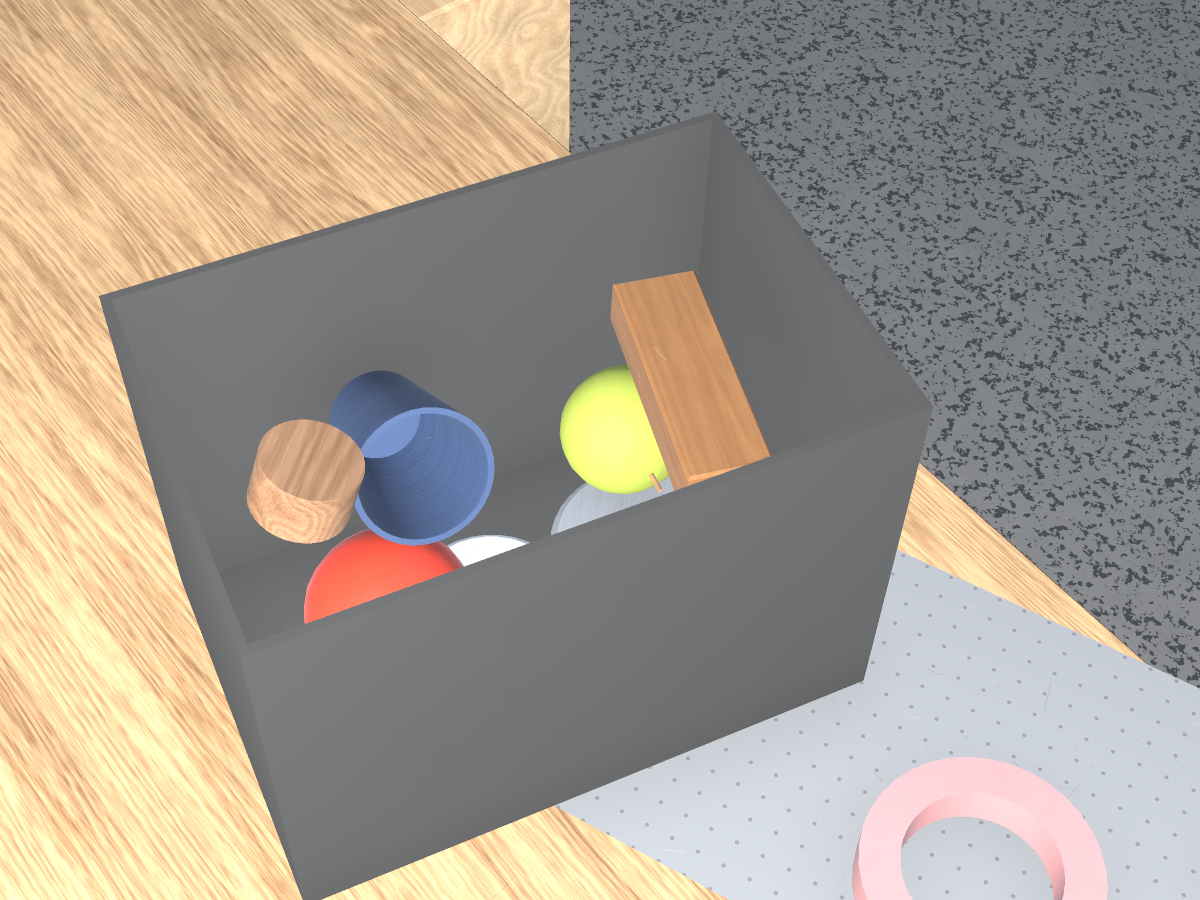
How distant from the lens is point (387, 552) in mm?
833

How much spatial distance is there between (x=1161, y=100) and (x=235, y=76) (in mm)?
1416

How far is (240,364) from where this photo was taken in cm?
84.9

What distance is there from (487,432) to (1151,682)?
0.368 m

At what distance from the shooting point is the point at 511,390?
95.1 centimetres

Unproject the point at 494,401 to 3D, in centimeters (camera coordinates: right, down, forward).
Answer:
(-5.5, -2.5, 95.2)

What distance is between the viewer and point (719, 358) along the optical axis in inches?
32.93

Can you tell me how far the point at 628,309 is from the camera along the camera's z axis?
0.852m

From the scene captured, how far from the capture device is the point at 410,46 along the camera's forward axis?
48.48 inches

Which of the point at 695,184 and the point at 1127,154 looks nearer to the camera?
the point at 695,184

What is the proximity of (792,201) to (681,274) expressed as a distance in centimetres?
129.3

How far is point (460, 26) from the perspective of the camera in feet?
5.731

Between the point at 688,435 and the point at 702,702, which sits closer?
the point at 688,435

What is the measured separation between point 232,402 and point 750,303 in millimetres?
256

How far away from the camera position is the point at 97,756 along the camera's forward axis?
89.4 centimetres

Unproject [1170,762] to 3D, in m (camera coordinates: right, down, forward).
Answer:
(0.284, 0.155, 0.902)

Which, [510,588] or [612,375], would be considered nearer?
[510,588]
